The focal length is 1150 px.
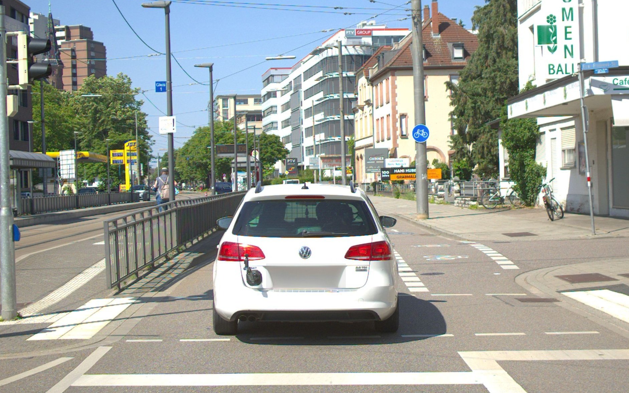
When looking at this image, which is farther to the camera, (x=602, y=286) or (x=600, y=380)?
(x=602, y=286)

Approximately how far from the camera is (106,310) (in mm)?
13037

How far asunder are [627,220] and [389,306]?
20.0m

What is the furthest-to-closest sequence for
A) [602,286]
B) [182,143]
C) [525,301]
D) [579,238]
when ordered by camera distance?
[579,238] → [182,143] → [602,286] → [525,301]

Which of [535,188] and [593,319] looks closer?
[593,319]

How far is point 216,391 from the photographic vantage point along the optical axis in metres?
8.13

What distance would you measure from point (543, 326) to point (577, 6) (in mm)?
24691

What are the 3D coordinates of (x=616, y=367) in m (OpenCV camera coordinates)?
(2.43, 1.36, 9.24)

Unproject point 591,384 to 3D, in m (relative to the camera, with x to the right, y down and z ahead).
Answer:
(2.03, 1.37, 8.41)

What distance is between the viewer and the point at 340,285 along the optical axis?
9799 millimetres

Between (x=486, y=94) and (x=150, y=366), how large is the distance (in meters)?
55.7

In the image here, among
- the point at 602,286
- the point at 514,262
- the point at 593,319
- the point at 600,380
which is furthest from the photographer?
the point at 514,262

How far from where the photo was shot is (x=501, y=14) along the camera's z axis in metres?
64.9

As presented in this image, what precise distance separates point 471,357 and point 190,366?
92.6 inches

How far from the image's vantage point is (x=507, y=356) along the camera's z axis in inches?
379

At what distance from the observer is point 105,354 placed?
1002cm

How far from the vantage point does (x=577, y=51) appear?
34.7 metres

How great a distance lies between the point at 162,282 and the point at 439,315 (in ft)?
16.2

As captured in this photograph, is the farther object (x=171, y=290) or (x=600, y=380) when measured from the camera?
(x=171, y=290)

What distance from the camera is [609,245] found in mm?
21599

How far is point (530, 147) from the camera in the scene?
43.0 m

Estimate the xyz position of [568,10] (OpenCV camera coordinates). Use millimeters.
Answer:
(7703, -5600, 34746)

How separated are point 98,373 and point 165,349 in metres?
1.23
